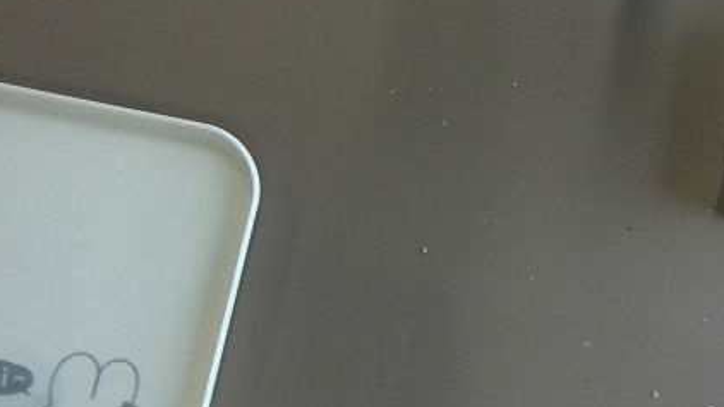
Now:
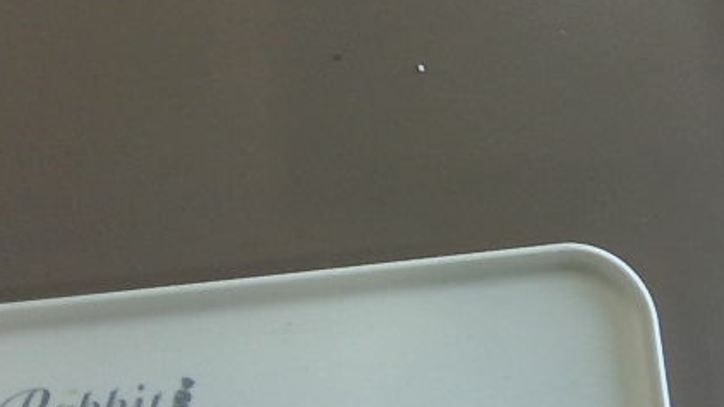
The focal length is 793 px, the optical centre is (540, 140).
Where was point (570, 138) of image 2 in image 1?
[254, 49]
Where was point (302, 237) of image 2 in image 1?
[20, 60]
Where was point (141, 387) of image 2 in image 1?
out of view
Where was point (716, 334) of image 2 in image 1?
[307, 229]
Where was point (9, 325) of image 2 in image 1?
out of view
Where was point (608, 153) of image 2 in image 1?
[278, 70]
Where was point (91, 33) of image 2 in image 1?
out of view
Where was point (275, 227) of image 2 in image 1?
[2, 45]
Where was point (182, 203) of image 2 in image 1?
out of view
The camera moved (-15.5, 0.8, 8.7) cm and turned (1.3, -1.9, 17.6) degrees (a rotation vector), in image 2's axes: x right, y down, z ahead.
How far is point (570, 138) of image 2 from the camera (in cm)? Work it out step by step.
In image 1: (254, 49)
Lens distortion: small
With the camera's turn undone = (254, 49) rotated by (-1.3, 1.9, -17.6) degrees = (272, 153)
Parallax in x = 272 − 570 = -298 px
Pixels from centre = 272 − 540 = -268 px
Depth = (focal length × move right − pixels from centre × move ahead) / parallax = (793 × (-15.5) − (-268) × 8.7) / (-298) = (-12291.5 − (-2331.6)) / (-298) = -9959.9 / (-298) = 33.4 cm
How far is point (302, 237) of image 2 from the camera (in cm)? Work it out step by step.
In image 1: (20, 60)
Lens distortion: small
With the camera's turn undone = (20, 60) rotated by (-1.3, 1.9, -17.6) degrees = (59, 233)
Parallax in x = 59 − 302 = -243 px
Pixels from centre = 59 − 540 = -481 px
Depth = (focal length × move right − pixels from centre × move ahead) / parallax = (793 × (-15.5) − (-481) × 8.7) / (-243) = (-12291.5 − (-4184.7)) / (-243) = -8106.8 / (-243) = 33.4 cm
